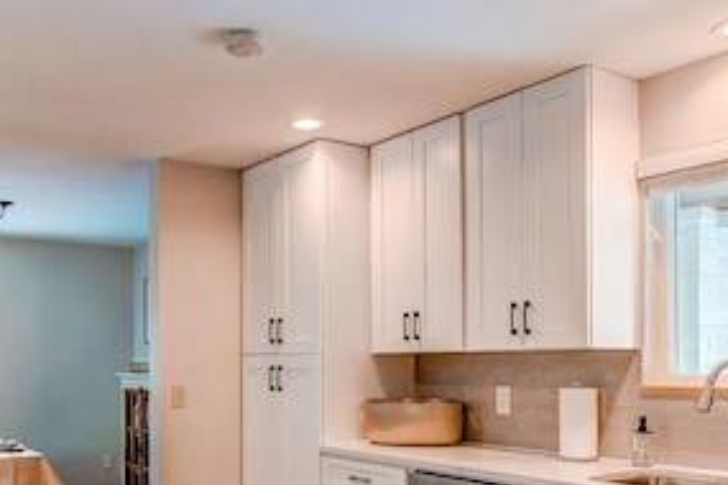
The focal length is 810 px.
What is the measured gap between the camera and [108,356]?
23.5 ft

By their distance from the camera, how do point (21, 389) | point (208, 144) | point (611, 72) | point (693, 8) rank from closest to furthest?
1. point (693, 8)
2. point (611, 72)
3. point (208, 144)
4. point (21, 389)

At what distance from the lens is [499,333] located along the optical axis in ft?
11.1

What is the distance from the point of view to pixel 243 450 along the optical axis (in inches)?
170

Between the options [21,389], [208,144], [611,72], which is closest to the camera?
[611,72]

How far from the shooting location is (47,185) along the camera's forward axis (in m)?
4.82

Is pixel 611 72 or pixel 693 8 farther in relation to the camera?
pixel 611 72

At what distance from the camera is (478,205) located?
3524 millimetres

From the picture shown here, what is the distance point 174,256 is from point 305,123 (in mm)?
1093

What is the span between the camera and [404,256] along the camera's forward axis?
3.90m

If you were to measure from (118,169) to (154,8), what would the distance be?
2.18 meters

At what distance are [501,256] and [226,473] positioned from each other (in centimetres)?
197

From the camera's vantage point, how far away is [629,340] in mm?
3119

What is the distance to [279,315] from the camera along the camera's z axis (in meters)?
4.15

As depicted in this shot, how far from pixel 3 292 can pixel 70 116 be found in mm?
3783

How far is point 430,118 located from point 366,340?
112cm

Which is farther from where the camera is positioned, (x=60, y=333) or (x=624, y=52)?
(x=60, y=333)

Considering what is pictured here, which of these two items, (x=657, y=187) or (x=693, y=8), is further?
(x=657, y=187)

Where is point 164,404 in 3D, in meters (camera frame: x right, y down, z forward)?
(-1.06, 0.86, 4.09)

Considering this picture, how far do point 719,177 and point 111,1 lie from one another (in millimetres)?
2135

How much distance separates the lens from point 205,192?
4.42 metres

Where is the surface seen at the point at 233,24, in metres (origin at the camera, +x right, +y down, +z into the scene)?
(-0.42, -0.67, 2.60)

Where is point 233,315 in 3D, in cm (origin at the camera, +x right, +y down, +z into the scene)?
(-73, 41, 441)
